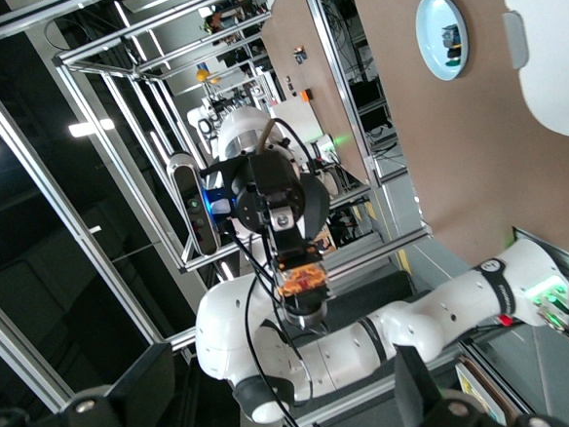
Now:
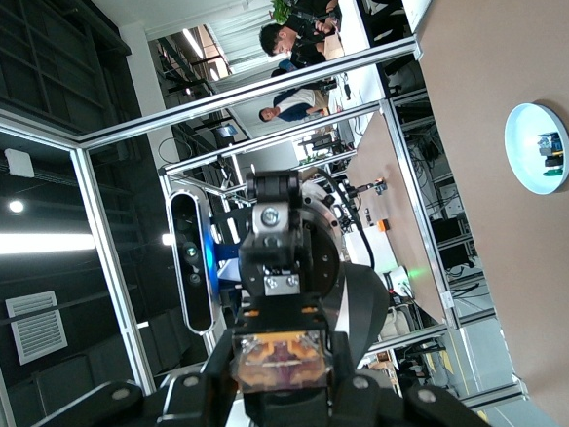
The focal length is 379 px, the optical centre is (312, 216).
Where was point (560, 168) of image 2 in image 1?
[458, 59]
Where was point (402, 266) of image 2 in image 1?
[328, 134]
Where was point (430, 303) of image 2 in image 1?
[354, 167]
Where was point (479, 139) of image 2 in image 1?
[394, 21]
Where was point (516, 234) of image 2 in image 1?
[425, 111]
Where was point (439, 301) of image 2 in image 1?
[363, 165]
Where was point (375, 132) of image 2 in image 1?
out of view
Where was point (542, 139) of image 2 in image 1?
[445, 32]
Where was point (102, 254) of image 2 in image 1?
[30, 170]
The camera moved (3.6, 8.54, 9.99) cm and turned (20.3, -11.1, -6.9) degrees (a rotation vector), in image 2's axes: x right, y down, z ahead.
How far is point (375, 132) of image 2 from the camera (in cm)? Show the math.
Match in image 1: out of view, so can't triangulate
Depth ~ 227.8 cm
